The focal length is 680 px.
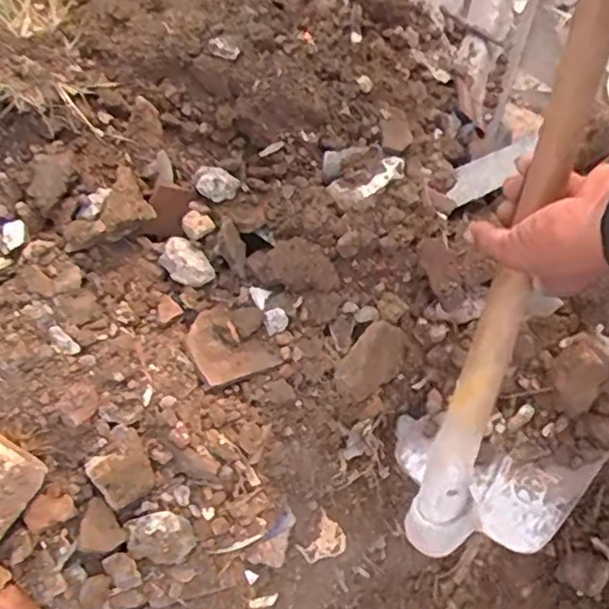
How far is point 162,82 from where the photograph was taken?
731 millimetres

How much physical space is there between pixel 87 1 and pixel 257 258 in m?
0.332

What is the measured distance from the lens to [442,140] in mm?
868

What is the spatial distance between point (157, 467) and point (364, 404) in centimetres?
23.8

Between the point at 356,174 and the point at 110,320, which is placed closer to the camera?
the point at 110,320

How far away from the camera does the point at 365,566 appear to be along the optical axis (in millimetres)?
848

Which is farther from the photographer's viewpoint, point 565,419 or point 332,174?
point 332,174

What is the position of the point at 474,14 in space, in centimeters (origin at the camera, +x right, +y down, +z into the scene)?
(24.8, -42.3, 98.4)

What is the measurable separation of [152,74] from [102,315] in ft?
0.862

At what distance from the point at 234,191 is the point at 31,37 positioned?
0.824 feet

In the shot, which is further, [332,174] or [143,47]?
[332,174]

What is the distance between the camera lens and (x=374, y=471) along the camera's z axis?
2.656 ft

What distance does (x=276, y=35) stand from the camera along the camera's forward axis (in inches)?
30.53

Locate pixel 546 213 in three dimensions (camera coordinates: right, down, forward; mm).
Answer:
(154, -58, 427)

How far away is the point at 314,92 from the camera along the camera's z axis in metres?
0.776

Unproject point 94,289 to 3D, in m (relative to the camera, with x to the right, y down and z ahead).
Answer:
(-0.218, -0.016, 0.705)

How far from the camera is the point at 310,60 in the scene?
2.587 ft

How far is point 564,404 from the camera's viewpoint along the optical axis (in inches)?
26.14

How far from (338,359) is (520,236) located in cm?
35.8

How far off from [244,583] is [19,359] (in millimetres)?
337

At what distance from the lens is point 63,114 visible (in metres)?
0.687
